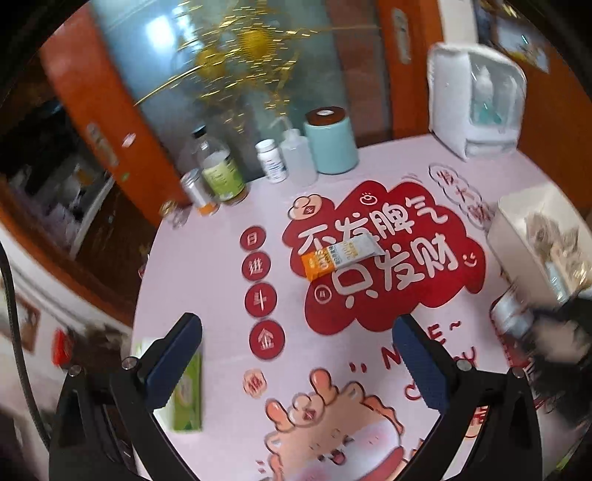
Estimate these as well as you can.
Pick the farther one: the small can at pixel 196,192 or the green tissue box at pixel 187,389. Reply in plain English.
I'd go with the small can.
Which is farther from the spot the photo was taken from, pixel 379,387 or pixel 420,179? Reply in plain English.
Pixel 420,179 lies farther out.
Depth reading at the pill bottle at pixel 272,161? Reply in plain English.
Around 18.9 inches.
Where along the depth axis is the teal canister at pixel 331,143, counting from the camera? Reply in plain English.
Around 17.0 inches.
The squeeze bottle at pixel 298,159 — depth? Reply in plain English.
The camera is 17.8 inches from the squeeze bottle at pixel 298,159.
